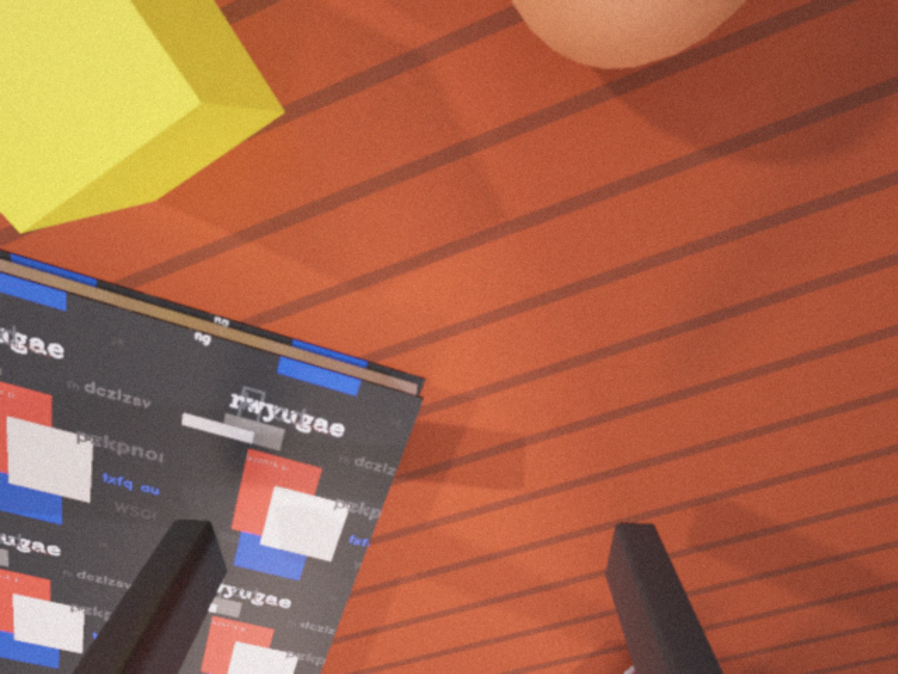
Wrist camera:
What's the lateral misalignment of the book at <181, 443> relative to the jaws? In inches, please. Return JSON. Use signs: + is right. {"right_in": -2.2}
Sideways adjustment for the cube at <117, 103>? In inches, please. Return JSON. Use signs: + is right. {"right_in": -1.4}
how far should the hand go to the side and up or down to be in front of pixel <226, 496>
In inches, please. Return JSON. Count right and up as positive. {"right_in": -1.9, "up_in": 0.1}
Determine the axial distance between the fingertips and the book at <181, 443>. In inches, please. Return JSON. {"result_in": 0.5}
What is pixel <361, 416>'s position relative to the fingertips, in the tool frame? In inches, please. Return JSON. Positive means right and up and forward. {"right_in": -0.5, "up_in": 1.0, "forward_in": 0.6}
